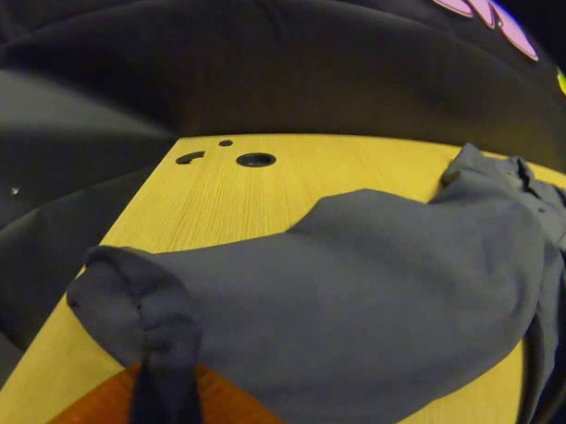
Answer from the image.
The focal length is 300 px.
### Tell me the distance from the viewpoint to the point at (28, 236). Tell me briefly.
37.3 centimeters from the camera.

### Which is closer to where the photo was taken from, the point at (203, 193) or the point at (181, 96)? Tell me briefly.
The point at (203, 193), by the look of it.

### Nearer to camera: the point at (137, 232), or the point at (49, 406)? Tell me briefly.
The point at (49, 406), I think.

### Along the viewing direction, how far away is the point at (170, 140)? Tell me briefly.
Approximately 50.8 centimeters.

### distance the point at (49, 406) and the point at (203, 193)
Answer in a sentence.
It comes to 28.4 centimeters.

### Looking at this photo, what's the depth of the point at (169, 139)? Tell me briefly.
Looks like 50.6 centimeters.

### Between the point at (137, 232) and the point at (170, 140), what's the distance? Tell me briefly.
Somewhere around 30.9 centimeters.

